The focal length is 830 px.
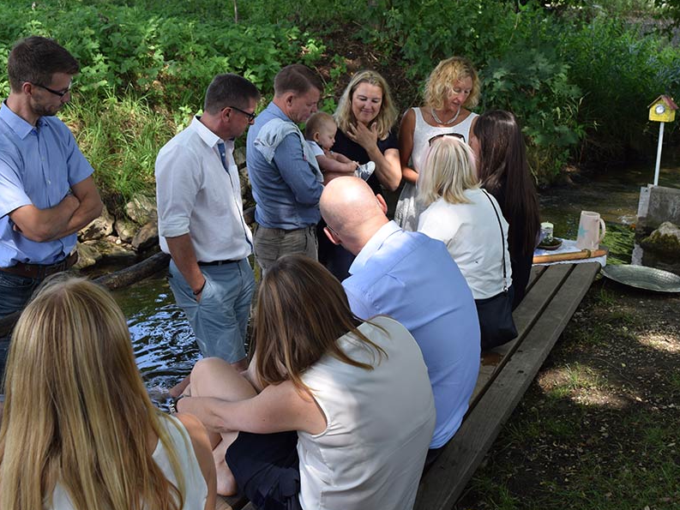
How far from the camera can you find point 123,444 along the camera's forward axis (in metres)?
1.88

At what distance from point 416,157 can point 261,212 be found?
116 centimetres

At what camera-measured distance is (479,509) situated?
3.40 metres

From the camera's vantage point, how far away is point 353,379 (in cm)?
241

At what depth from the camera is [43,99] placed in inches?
127

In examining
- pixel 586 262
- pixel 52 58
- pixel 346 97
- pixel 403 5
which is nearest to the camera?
pixel 52 58

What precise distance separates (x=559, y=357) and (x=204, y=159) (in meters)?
2.44

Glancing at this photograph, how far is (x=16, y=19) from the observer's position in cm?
892

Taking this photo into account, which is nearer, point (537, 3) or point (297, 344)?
point (297, 344)

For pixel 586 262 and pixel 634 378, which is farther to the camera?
pixel 586 262

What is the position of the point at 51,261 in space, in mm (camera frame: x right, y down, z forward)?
(-1189, 27, 3471)

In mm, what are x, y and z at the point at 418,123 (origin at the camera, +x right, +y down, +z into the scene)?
(481, -814, 5115)

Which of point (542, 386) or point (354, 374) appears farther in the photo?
point (542, 386)

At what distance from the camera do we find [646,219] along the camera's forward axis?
903cm

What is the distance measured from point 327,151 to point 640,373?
2.15 meters

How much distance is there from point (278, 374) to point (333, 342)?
20 cm

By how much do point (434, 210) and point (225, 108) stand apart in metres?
1.06

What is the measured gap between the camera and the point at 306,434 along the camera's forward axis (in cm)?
250

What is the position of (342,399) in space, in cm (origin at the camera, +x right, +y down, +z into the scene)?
(1, 41, 240)

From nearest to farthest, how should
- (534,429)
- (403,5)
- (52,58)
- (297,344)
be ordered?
(297,344), (52,58), (534,429), (403,5)

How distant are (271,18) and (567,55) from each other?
164 inches

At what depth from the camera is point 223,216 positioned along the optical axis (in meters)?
3.79

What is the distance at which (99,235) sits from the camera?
7.64 meters
